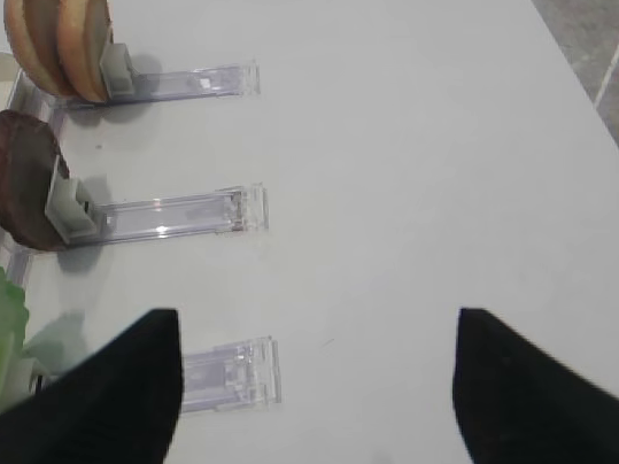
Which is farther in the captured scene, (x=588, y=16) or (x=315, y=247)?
(x=588, y=16)

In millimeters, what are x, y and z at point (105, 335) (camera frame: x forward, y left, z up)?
(354, 127, -65)

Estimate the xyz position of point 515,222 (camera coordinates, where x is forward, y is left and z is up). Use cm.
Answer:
(39.2, -14.4, 0.7)

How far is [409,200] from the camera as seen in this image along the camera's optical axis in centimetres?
40.9

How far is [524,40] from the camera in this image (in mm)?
518

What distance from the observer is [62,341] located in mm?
353

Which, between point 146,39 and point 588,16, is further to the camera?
point 588,16

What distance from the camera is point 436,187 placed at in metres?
0.414

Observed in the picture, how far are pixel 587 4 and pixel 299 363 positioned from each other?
1894 millimetres

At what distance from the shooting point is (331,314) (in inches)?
13.99

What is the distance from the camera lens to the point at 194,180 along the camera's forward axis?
0.428 metres

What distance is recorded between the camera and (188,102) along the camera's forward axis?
0.483 metres

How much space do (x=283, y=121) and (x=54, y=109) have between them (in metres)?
0.197

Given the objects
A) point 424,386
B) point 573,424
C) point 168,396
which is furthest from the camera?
point 424,386

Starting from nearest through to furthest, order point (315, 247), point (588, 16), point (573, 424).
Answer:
point (573, 424), point (315, 247), point (588, 16)

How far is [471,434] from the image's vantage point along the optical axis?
0.110 metres

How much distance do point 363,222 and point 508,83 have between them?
0.652 feet

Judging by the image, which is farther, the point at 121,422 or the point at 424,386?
the point at 424,386

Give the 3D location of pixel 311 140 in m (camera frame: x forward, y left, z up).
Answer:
(0.450, -0.002, 0.073)

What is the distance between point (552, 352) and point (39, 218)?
32.4 centimetres

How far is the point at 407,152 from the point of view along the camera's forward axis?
438mm

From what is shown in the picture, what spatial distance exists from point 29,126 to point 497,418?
0.345 meters

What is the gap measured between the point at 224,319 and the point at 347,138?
0.596 feet
